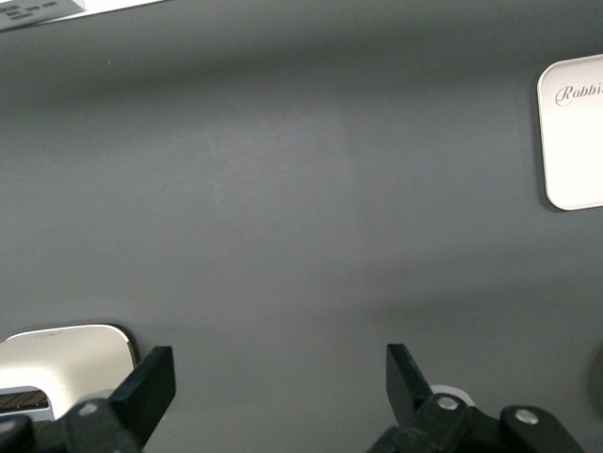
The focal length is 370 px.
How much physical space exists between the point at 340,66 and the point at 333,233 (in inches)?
10.14

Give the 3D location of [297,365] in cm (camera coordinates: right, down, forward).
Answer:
(-1.2, 22.6, 61.0)

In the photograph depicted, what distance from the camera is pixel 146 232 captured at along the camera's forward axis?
598mm

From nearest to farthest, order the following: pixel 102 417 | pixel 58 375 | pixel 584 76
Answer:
pixel 102 417 → pixel 58 375 → pixel 584 76

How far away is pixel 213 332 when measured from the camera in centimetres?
61.1

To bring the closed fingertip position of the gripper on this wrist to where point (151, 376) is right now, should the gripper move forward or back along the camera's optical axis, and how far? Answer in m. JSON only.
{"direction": "back", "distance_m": 0.035}

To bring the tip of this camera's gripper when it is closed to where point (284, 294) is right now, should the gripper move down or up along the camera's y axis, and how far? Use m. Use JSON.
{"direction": "down", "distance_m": 0.043}

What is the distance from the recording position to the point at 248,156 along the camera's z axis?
1.898 ft

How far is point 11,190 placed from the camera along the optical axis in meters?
0.600

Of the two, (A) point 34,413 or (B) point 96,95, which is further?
(B) point 96,95

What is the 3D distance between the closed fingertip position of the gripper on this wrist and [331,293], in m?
0.436

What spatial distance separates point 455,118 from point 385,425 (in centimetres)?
51.3

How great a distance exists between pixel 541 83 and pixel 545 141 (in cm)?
8.6

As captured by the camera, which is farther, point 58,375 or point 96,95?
point 96,95

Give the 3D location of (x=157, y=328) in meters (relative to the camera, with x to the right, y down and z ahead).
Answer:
(-0.248, 0.166, 0.615)

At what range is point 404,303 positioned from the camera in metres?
0.591

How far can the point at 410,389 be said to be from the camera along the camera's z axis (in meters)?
0.116

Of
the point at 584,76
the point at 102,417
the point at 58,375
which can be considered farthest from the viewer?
the point at 584,76

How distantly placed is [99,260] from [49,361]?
0.596 feet

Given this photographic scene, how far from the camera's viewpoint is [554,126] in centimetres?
55.2

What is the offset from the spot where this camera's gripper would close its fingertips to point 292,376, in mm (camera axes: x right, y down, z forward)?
(-10, 182, 448)

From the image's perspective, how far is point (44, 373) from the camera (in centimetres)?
45.6

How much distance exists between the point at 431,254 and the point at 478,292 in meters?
0.098

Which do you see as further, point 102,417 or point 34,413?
point 34,413

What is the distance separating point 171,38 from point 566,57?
60.0 centimetres

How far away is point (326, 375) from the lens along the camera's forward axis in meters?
0.610

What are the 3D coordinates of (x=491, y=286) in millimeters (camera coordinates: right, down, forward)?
(300, 89, 582)
